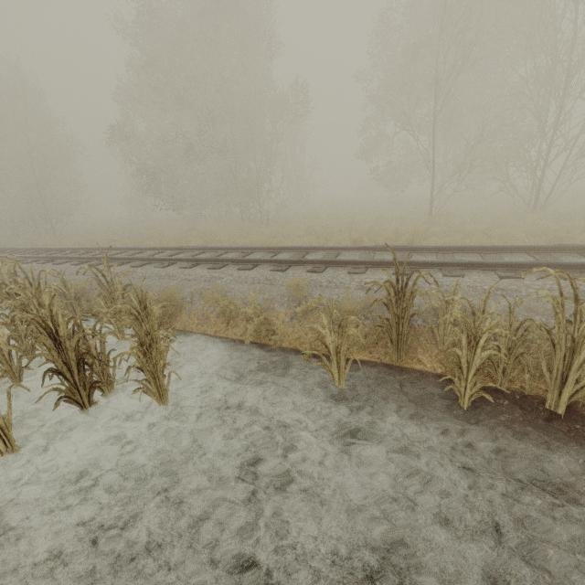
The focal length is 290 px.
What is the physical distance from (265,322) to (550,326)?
15.0 feet

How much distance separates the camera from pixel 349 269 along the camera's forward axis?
23.4ft

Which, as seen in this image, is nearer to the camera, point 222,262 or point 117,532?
point 117,532

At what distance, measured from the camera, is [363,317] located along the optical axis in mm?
5312

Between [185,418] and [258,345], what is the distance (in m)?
1.83

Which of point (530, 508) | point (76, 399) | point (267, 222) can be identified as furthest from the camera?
point (267, 222)

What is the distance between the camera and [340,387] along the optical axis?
422 centimetres

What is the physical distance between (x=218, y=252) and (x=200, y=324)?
439cm

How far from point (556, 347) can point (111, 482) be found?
5190 mm

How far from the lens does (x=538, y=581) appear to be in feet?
7.06

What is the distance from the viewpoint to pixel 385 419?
3.69m

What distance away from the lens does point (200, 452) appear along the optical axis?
351 cm

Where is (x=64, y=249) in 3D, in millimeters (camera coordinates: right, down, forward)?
(-10465, -1950, 13422)

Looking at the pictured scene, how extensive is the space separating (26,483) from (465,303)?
21.8ft

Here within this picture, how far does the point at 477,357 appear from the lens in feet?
10.7

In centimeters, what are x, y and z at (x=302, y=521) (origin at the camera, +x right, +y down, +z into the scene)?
(9, 212, 270)

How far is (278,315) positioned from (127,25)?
2623cm

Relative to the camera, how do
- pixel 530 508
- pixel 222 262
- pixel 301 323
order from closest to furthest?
pixel 530 508 < pixel 301 323 < pixel 222 262

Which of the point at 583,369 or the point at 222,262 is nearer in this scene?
the point at 583,369

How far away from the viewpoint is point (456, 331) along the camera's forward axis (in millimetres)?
3510

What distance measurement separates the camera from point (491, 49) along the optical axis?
18.5 m

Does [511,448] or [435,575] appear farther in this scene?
[511,448]
